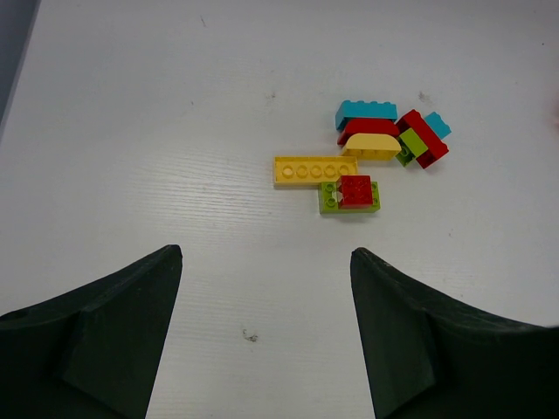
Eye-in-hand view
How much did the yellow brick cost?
Can't tell from the photo.
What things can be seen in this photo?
Some red, yellow, green and blue toy bricks on a pale, marked surface, with two dark gripper fingers at the bottom.
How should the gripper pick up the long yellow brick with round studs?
Grip it gently across its narrow sides.
Depth to point (x=305, y=51), please. (in inches) Answer in a sentence.
That's 16.7 inches.
At what distance from the camera does the point at (x=329, y=206) appear in inches? Answer in a sentence.
It's about 14.1 inches away.
